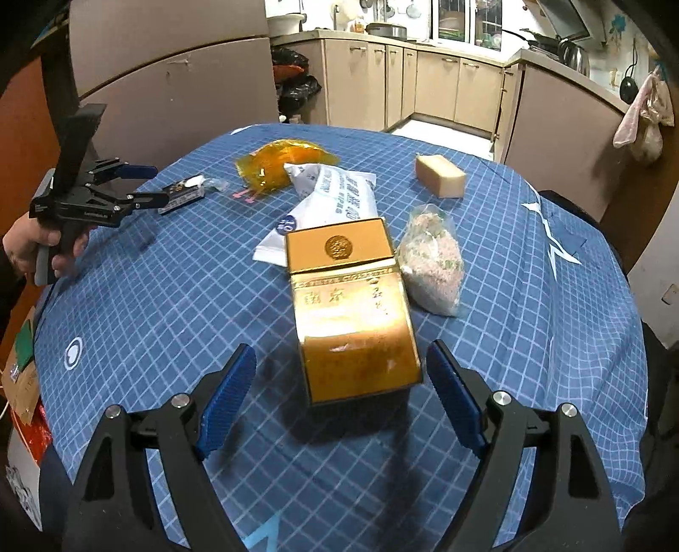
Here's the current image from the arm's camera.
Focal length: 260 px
What's the 3D distance the tissue pack near (183, 195) to the white bag near (335, 200) in centimeters?
Answer: 21.2 cm
Does the gold box fit in 3.4 cm of space side to side?
Answer: no
How far is the beige sponge block from where the picture was taken in centimeters?
Answer: 22.5 cm
Do you think the gold box or the white bag is closer to the camera?
Answer: the gold box
How far apart, point to point, are the beige sponge block near (439, 174) and the gold box near (352, 314) in centimeters?
Answer: 18.2 cm
